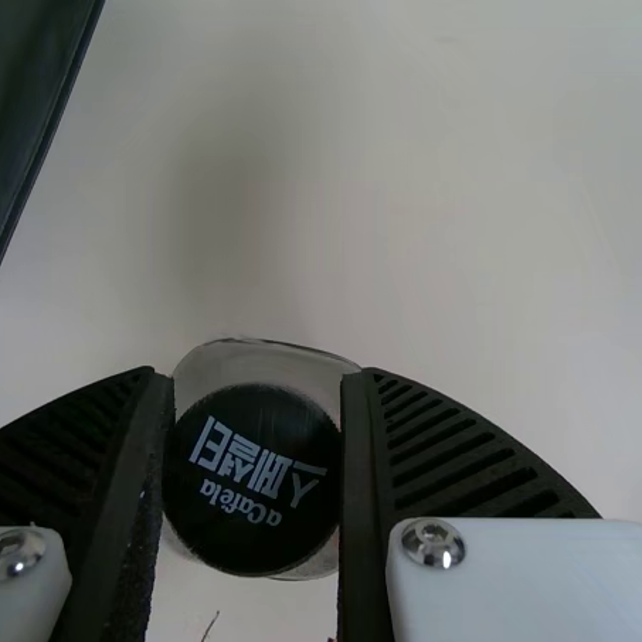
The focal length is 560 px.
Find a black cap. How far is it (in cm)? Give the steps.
Location: (254, 454)
Edge pixels: (252, 384), (252, 574)
Apparent size = 574 - 384 = 190 px
Real size: about 3.8 cm
Distance = focal length * real size / apparent size = 560 * 3.8 / 190 = 11.2 cm
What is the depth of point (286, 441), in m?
0.114
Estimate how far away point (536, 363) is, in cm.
27.6
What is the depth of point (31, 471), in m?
0.089
